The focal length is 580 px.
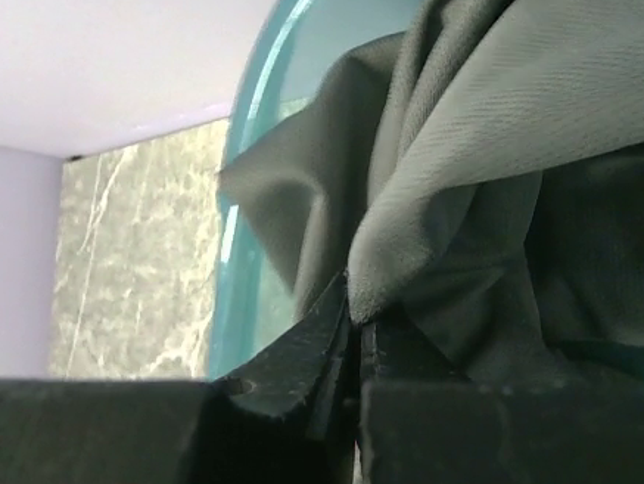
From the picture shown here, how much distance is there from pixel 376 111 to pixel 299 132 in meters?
0.024

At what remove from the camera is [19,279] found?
0.674m

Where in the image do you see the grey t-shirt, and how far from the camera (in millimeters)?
(610, 78), 82 millimeters

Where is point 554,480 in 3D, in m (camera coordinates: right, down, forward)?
(0.012, 0.013, 0.030)

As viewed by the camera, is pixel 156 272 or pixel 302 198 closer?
pixel 302 198

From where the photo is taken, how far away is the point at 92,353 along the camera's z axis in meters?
0.537

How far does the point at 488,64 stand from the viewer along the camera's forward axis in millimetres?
103

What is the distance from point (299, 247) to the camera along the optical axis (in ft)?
0.567

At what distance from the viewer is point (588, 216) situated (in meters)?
0.152

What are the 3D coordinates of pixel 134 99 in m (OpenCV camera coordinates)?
(-0.117, -0.090, 0.374)

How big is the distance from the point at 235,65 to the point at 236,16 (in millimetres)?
63

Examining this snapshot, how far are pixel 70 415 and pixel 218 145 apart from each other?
1.158ft

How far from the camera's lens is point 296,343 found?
0.095m

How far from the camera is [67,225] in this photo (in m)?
0.621

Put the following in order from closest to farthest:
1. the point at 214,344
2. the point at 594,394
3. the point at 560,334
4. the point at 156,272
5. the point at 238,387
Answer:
1. the point at 594,394
2. the point at 238,387
3. the point at 560,334
4. the point at 214,344
5. the point at 156,272

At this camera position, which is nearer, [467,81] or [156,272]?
[467,81]

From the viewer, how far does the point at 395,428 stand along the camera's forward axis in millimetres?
33

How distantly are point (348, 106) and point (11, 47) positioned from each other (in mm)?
220
